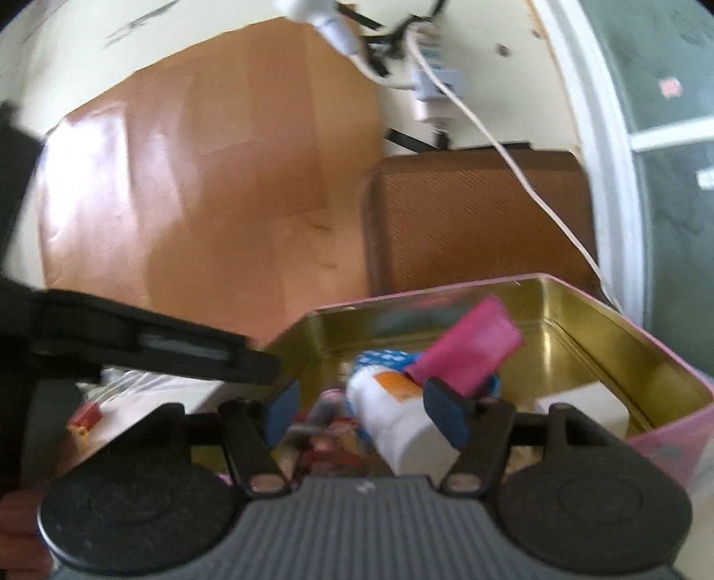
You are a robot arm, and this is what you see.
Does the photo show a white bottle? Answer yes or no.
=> yes
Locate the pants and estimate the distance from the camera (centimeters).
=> I can't find the pants in this picture.
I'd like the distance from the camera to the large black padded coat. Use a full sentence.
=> No large black padded coat in view, so I can't say.
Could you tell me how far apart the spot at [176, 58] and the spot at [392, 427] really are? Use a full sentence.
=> The spot at [392, 427] lies at a distance from the spot at [176, 58] of about 63 centimeters.
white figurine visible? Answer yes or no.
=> no
